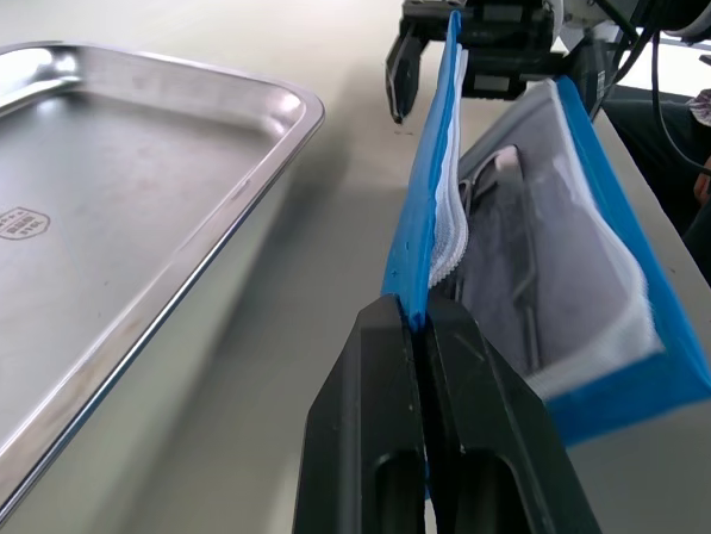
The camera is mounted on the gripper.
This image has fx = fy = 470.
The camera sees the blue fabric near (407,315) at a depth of 8.3 centimeters.
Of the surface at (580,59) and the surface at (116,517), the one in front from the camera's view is the surface at (116,517).
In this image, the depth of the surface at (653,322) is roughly 9.3 centimeters.
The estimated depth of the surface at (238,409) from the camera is 14.6 centimeters.
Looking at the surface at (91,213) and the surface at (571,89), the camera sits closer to the surface at (571,89).
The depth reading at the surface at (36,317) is 17.1 centimeters.
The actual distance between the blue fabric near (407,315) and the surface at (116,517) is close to 9.8 centimeters.
